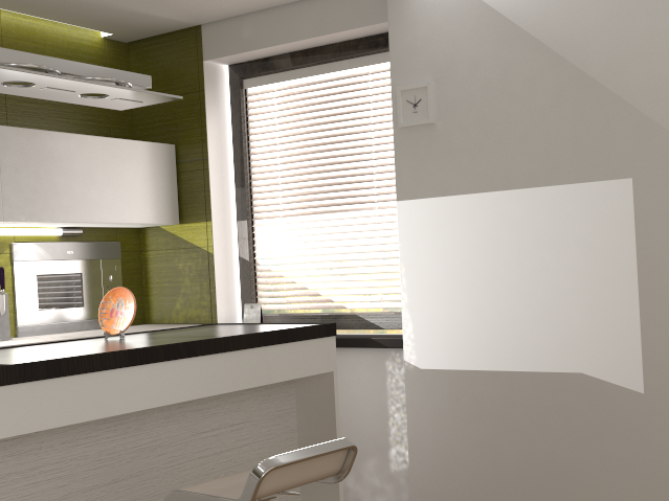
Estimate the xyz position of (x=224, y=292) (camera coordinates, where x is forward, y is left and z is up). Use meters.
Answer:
(5.08, 0.59, -0.23)

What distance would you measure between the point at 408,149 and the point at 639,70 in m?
1.08

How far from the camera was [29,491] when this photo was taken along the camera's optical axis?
2.86m

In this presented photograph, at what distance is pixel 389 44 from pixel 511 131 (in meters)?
0.74

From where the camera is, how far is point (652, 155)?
3.49 metres

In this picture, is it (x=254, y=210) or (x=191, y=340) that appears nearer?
(x=191, y=340)

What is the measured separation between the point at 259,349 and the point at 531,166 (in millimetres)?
1353

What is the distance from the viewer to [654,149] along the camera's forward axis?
137 inches

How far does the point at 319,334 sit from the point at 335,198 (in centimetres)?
125

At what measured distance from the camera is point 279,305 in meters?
5.03

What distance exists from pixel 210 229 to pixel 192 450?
1.85 m

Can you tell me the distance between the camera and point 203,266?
5.07 m

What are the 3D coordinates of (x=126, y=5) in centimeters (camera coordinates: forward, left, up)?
(465, 100, 118)

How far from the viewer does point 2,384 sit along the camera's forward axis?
2.57 m

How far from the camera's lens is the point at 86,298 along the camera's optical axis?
5034mm

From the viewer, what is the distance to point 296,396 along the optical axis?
3.86 m

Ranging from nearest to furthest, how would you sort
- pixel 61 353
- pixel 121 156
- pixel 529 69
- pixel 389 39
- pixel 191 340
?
pixel 61 353
pixel 191 340
pixel 529 69
pixel 389 39
pixel 121 156

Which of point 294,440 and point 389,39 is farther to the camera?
point 389,39

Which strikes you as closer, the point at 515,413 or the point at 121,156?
the point at 515,413

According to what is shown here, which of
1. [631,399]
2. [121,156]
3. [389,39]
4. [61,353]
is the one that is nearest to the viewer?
[61,353]

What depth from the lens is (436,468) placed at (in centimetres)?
409

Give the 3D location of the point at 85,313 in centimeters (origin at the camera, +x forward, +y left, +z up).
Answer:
(502, 131, -34)

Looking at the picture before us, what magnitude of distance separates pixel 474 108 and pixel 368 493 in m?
1.90
